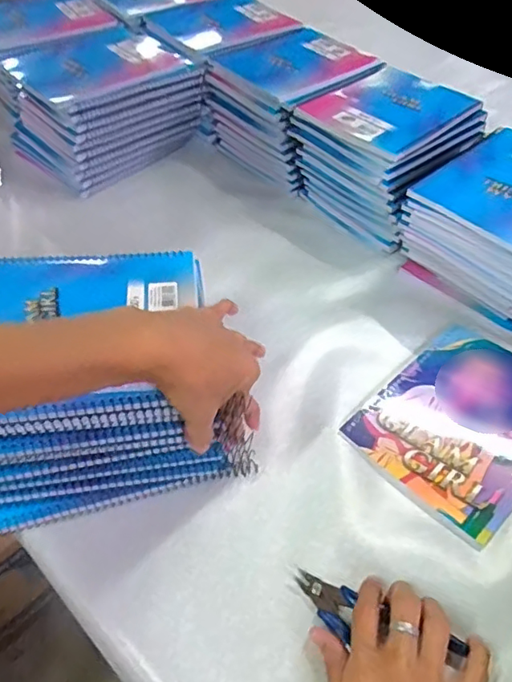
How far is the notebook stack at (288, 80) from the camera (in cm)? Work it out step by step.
Endpoints: (317, 30), (231, 158)
Physical span ≈ 22.0 cm
Span in pixels = √((317 − 231)² + (158 − 30)²) = 154 px
Focal length ≈ 550 px
Distance from the camera = focal length × physical span / span in pixels = 550 × 22.0 / 154 = 78.6 cm
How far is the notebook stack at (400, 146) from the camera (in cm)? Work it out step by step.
Endpoints: (457, 90), (349, 232)
Physical span ≈ 23.2 cm
Span in pixels = √((457 − 349)² + (232 − 90)²) = 178 px
Distance from the camera = focal length × physical span / span in pixels = 550 × 23.2 / 178 = 71.7 cm
